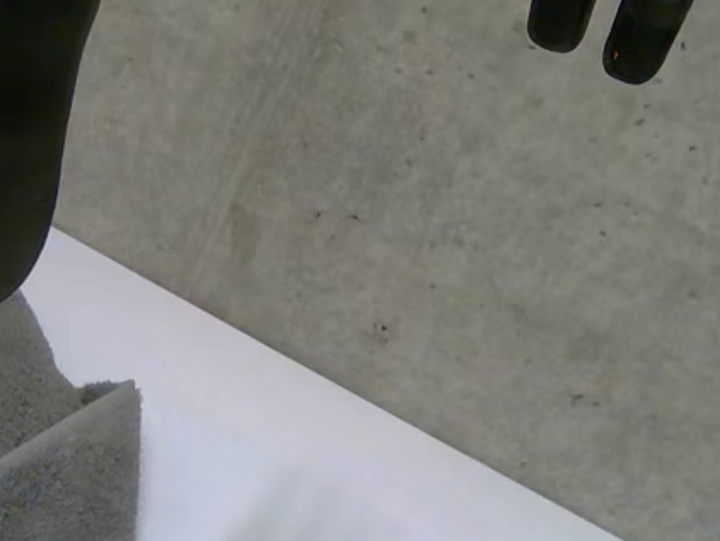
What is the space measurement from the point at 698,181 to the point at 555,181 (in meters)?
0.127

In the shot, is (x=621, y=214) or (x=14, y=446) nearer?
(x=14, y=446)

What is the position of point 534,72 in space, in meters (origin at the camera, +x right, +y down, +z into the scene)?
(0.164, -0.186, 0.619)

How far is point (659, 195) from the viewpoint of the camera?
616 millimetres

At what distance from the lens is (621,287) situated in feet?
2.102

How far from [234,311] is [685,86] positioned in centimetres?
49.9

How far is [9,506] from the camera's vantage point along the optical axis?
0.329 metres

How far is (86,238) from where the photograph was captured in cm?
76.1

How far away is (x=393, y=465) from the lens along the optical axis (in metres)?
0.629

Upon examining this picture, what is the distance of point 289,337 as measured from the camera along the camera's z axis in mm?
728

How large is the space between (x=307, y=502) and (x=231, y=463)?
6.6 centimetres

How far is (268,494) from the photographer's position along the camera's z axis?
51.9cm

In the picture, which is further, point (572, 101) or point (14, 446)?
point (572, 101)

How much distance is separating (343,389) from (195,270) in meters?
0.207

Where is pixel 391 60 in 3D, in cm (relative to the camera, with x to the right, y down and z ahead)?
(3.1, -20.6, 64.7)

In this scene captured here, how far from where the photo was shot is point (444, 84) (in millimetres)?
640

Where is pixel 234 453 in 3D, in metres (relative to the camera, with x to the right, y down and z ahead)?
(-0.099, 0.143, 0.543)

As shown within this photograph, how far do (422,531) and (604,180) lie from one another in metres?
0.351

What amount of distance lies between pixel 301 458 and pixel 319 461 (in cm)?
1.8

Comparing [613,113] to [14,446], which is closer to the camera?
[14,446]

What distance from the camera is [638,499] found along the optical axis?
26.67 inches
